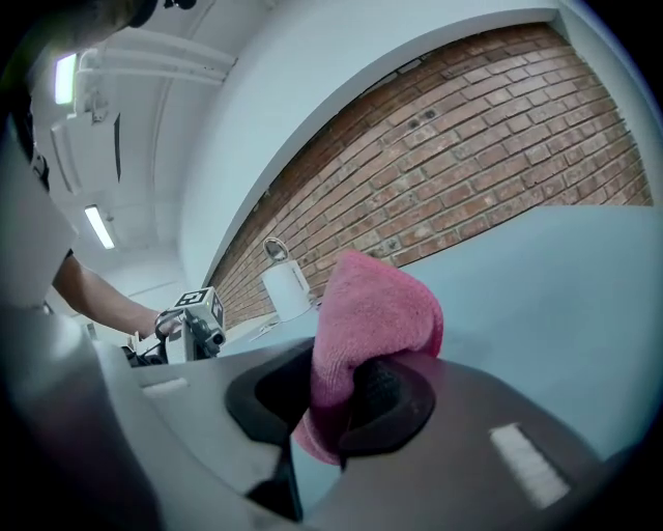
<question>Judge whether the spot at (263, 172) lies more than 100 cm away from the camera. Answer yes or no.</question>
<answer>no</answer>
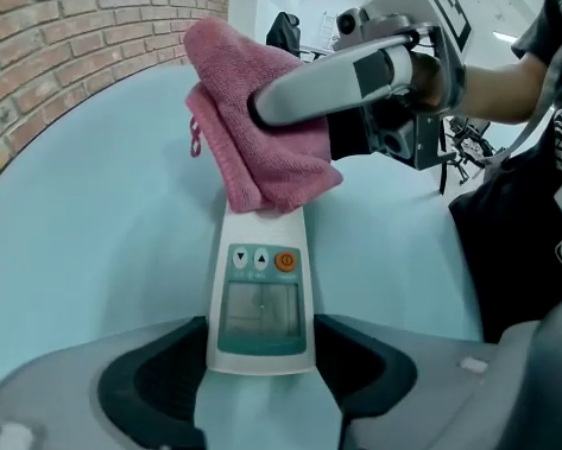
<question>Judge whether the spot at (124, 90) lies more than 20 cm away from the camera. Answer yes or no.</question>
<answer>yes</answer>
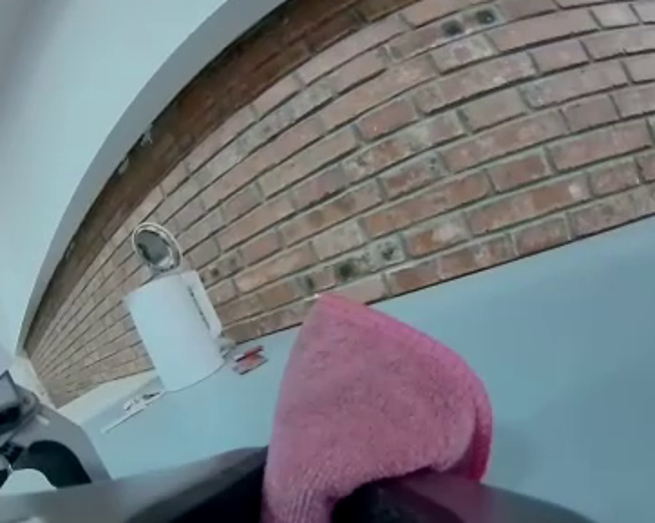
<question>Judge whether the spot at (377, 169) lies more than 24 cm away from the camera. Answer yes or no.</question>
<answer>yes</answer>
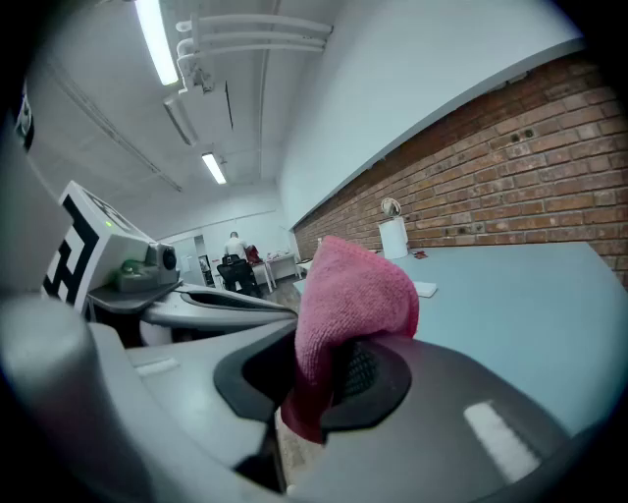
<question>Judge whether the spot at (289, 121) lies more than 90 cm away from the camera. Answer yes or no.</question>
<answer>yes</answer>
